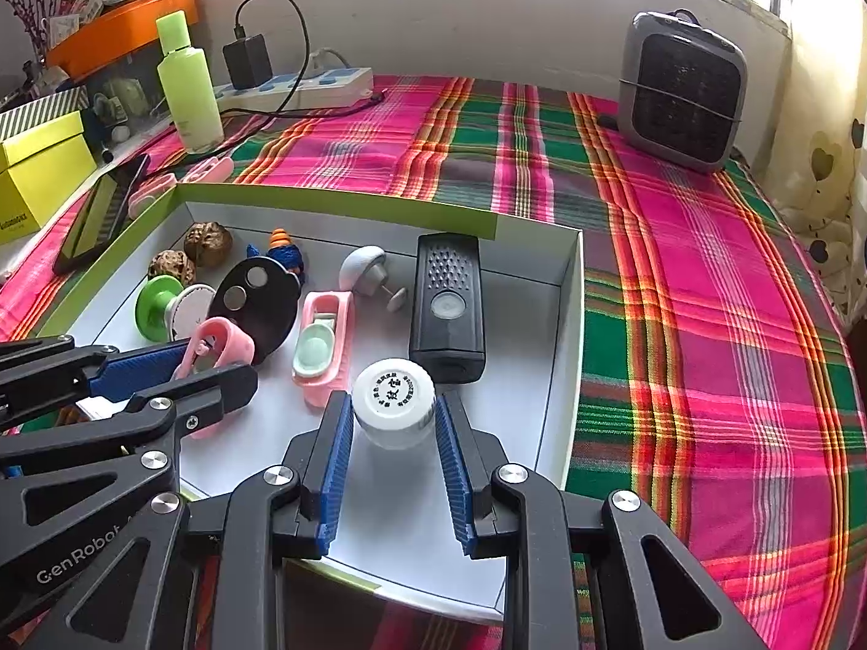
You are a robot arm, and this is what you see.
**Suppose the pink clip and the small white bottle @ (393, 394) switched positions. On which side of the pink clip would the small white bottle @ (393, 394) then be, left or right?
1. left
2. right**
1. left

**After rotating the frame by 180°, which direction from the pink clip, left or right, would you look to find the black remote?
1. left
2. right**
1. left

